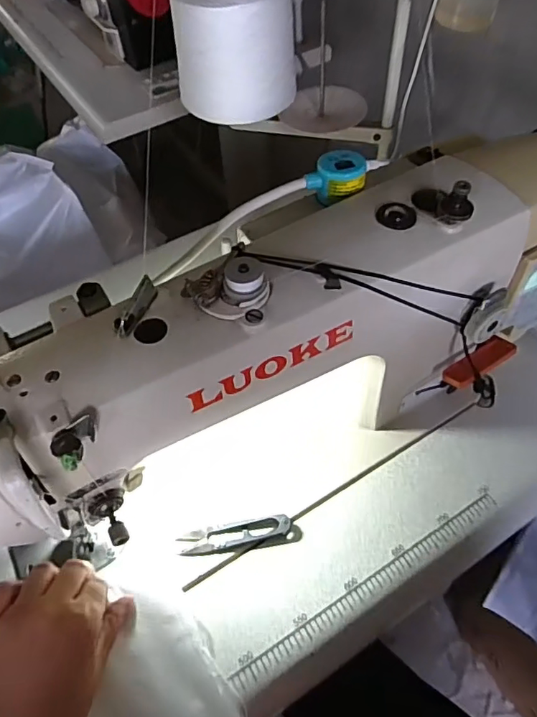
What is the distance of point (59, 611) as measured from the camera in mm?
360

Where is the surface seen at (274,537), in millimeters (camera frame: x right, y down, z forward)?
(4, 158, 469)

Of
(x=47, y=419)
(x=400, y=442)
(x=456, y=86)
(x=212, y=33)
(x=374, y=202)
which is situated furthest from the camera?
(x=456, y=86)

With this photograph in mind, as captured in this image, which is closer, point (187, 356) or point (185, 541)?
point (187, 356)

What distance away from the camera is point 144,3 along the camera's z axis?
946 mm

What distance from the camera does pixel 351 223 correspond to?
38.6cm

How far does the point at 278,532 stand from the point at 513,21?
861mm

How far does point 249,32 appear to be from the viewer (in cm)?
62.6

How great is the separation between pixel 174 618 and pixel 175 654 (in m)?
0.03

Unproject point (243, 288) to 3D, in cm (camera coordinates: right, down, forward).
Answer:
(-1.7, -4.6, 33.2)

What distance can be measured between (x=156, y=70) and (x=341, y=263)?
92.6 centimetres

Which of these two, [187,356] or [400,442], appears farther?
[400,442]

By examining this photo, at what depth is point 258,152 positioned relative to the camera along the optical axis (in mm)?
1301

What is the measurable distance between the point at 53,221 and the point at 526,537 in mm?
976

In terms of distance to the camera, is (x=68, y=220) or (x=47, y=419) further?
(x=68, y=220)

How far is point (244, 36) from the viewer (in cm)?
62.9

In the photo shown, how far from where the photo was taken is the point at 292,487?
0.49 meters

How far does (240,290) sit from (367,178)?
0.18 metres

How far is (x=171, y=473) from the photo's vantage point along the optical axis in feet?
1.63

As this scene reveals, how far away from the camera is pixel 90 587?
396 mm

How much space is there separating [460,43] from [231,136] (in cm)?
58.1

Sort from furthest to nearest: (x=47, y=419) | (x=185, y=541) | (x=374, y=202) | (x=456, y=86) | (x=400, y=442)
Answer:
(x=456, y=86)
(x=400, y=442)
(x=185, y=541)
(x=374, y=202)
(x=47, y=419)

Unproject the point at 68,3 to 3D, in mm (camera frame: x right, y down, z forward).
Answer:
(-568, -1004, 1395)
